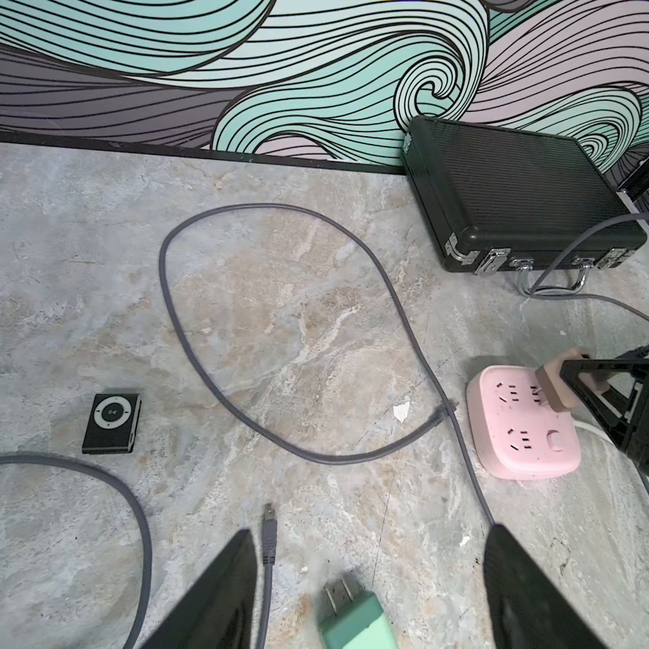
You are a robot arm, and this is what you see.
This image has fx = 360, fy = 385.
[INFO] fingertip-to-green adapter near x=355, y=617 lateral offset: Left 1.0 cm.
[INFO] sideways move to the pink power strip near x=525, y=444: Right 14.0 cm.
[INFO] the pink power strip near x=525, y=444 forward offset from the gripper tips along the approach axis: 18.6 cm.
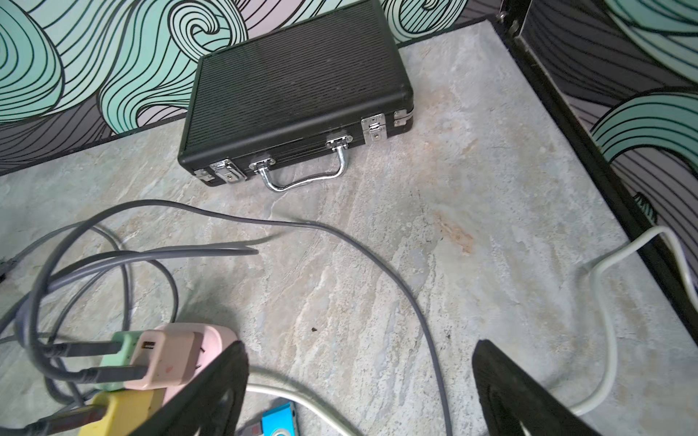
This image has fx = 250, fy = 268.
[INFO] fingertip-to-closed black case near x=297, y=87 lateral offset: Left 7.8 cm.
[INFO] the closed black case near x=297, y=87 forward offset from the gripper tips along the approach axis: 29.2 cm.
